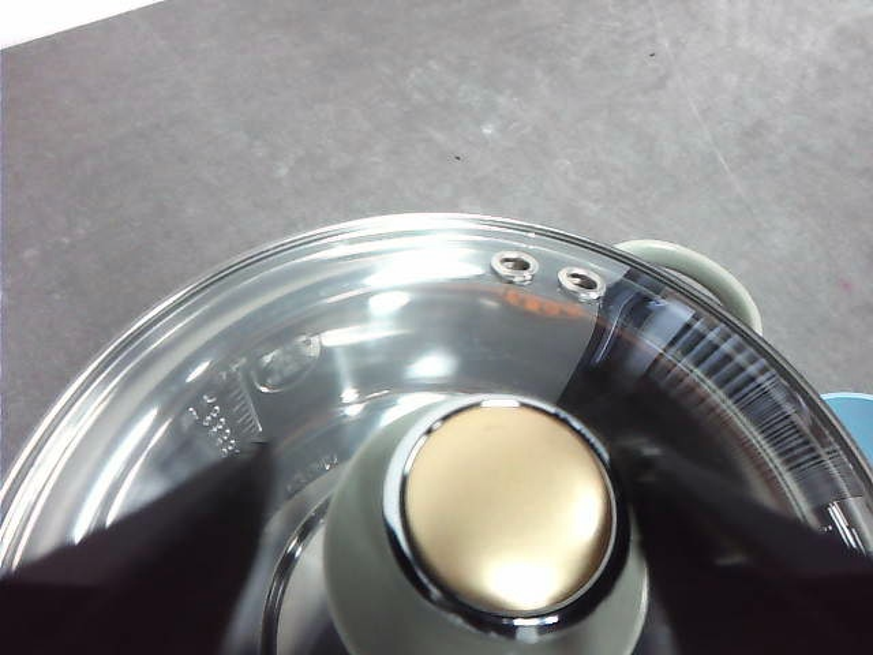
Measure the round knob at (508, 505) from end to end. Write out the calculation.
Real size ≈ 3.8 cm
Endpoints: (508, 405), (508, 614)
Size in the image = 614 - 405 = 209 px
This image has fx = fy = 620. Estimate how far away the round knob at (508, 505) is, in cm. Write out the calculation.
Distance from the camera = focal length * real size / size in the image = 620 * 3.8 / 209 = 11.3 cm
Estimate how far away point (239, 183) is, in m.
0.407
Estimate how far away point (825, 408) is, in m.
0.187
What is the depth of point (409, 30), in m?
0.517
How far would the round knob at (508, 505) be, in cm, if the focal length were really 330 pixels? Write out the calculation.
Distance from the camera = focal length * real size / size in the image = 330 * 3.8 / 209 = 6.0 cm
